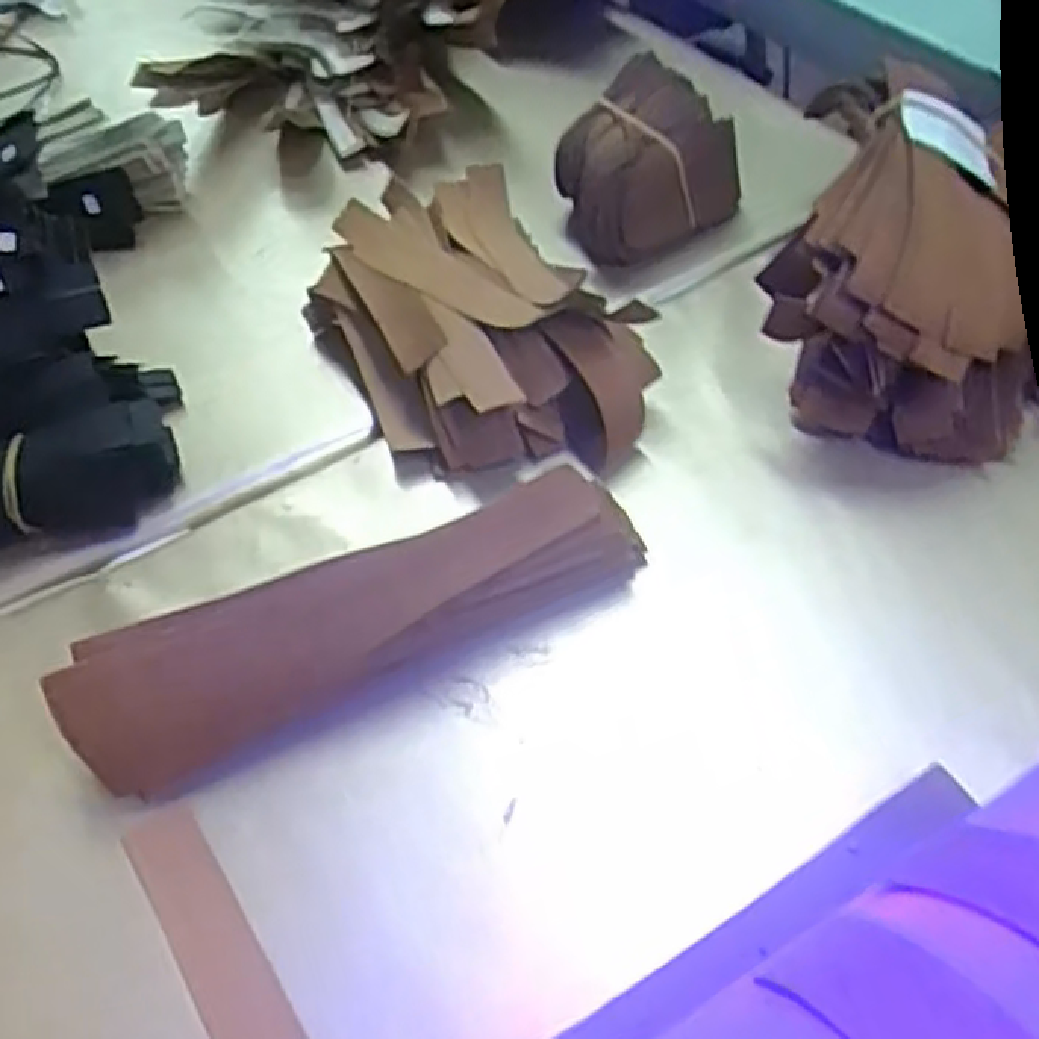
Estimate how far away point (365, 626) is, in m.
0.297
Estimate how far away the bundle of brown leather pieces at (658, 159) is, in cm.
44.5
